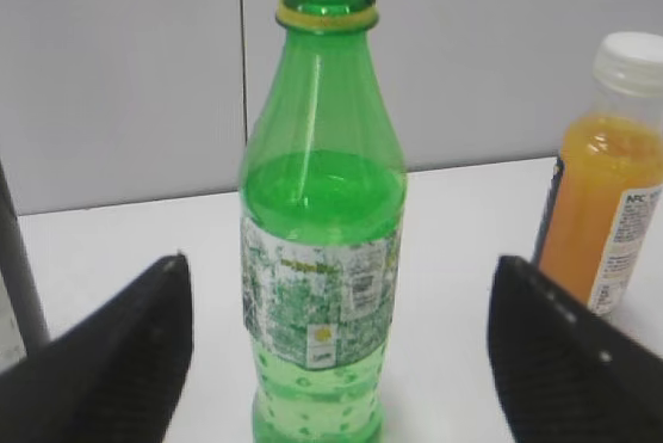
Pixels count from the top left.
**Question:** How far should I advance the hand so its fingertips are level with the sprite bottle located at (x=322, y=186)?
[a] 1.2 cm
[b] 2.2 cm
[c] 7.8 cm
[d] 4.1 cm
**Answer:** [c]

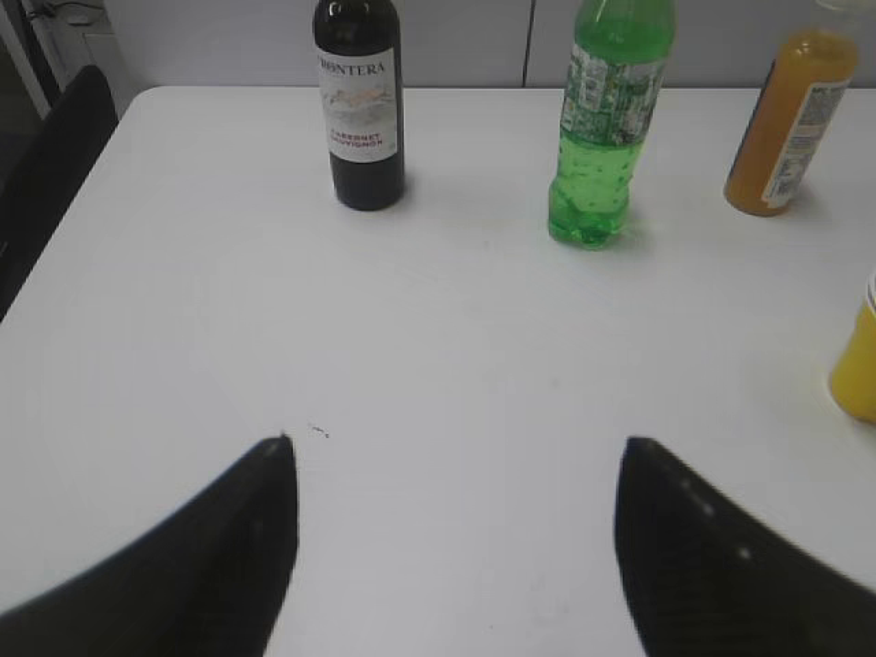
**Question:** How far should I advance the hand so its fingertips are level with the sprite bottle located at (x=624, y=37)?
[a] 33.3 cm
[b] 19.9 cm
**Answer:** [a]

